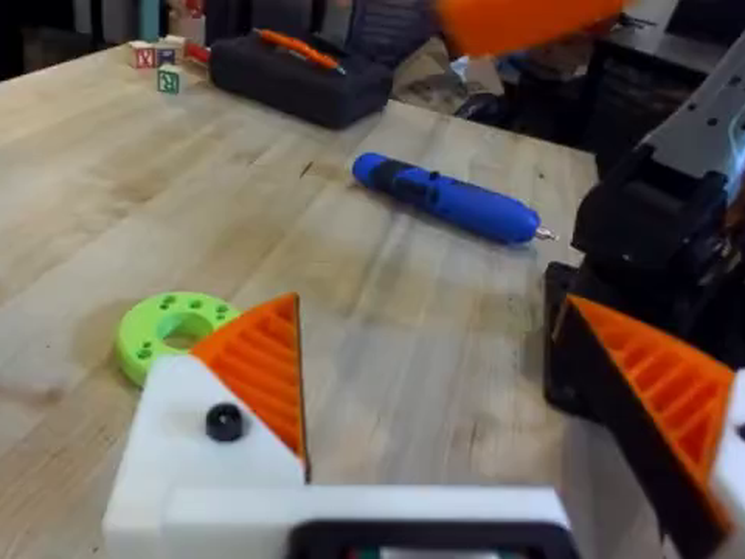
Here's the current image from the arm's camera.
What length does the blue screwdriver have (cm)?
Answer: 23.0
checking depth order, the black case or the blue screwdriver nearer the camera?
Answer: blue screwdriver
Let's figure out how wide the blue screwdriver is. Report lengths in cm.
Answer: 4.7
How far would I have to move to get from the black case at (x=298, y=70) to the blue screwdriver at (x=446, y=196) in a straight line (cm)?
Answer: 30.5
